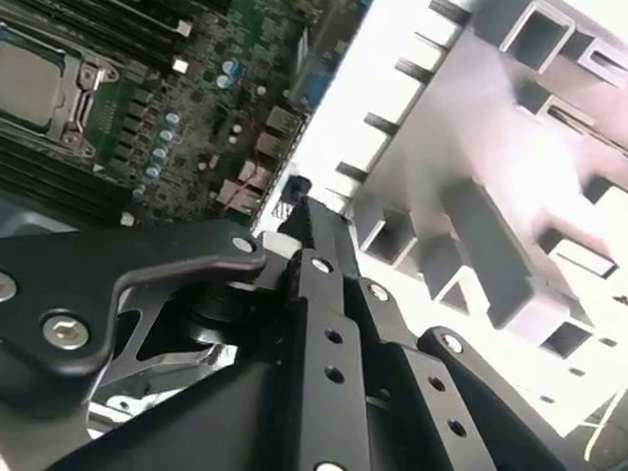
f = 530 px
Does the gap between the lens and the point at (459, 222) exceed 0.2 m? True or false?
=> true
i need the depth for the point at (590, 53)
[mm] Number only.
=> 313
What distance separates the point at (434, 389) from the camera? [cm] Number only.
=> 9.5
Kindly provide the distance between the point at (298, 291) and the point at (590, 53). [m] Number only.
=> 0.285
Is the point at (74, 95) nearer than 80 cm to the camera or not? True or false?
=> true
